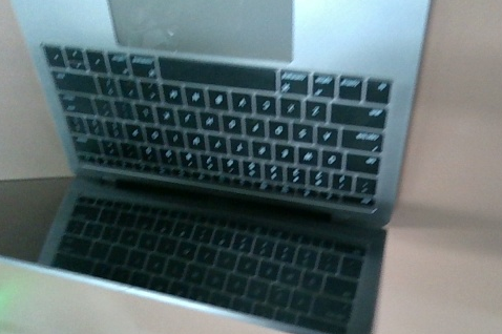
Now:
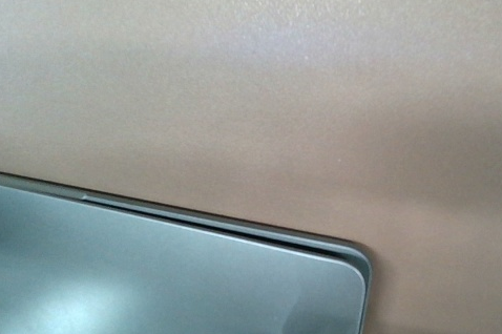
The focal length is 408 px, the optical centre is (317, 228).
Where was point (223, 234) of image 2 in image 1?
out of view
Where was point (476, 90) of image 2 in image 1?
out of view
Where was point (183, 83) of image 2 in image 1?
out of view
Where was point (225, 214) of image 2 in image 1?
out of view
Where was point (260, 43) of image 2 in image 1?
out of view
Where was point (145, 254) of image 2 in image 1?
out of view
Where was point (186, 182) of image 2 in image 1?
out of view
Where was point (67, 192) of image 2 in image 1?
out of view
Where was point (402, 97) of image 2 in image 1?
out of view
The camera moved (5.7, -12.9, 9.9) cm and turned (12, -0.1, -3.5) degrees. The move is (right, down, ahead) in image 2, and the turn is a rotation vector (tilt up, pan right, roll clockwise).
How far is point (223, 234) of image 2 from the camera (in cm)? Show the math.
In image 1: out of view, so can't triangulate
Depth ≈ 16.4 cm
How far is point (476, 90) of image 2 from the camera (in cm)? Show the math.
In image 1: out of view, so can't triangulate
Depth ≈ 13.0 cm
